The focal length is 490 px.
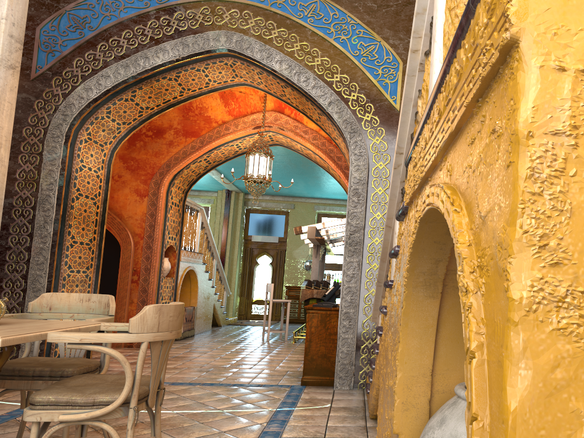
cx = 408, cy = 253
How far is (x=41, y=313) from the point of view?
3.86 meters

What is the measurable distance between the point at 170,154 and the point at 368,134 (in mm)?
4949

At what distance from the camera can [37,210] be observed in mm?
6023

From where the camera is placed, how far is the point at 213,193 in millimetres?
16965

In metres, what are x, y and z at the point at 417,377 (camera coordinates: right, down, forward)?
(0.05, 0.55, 2.18)

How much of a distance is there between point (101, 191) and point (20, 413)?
3.57 m

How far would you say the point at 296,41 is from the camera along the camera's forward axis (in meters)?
6.61

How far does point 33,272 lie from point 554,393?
710cm

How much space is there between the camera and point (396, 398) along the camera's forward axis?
85.6 inches

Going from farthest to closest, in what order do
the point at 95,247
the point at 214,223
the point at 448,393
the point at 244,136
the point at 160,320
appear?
the point at 214,223, the point at 244,136, the point at 95,247, the point at 160,320, the point at 448,393

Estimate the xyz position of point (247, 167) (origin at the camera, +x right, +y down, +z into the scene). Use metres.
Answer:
(-2.86, -1.51, 8.53)

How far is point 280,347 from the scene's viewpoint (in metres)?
10.2

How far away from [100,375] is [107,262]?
7.96m

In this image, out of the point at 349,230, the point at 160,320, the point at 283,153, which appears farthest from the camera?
the point at 283,153

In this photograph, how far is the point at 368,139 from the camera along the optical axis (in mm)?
6630

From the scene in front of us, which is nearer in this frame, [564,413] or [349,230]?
[564,413]

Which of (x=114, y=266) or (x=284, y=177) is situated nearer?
(x=114, y=266)

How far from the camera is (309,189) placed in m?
15.9

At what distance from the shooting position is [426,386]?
2188 mm

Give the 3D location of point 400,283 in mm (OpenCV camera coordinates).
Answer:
(-42, 156, 2538)

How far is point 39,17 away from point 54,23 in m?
0.19

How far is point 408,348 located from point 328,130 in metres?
5.83

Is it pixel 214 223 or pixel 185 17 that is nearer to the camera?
pixel 185 17
